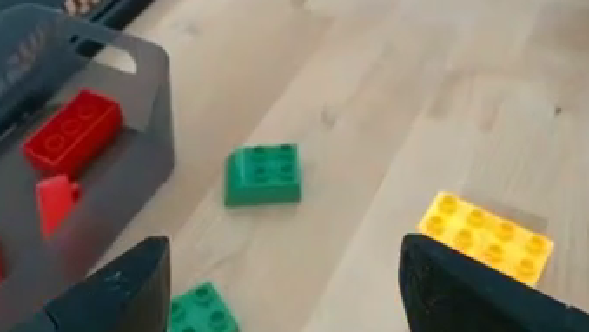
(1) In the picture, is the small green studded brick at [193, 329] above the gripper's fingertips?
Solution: No.
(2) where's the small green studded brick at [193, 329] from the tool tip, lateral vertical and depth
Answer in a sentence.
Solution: In the end effector's own frame, reaching the small green studded brick at [193, 329] takes a move of 30 millimeters left, 115 millimeters down and 139 millimeters forward.
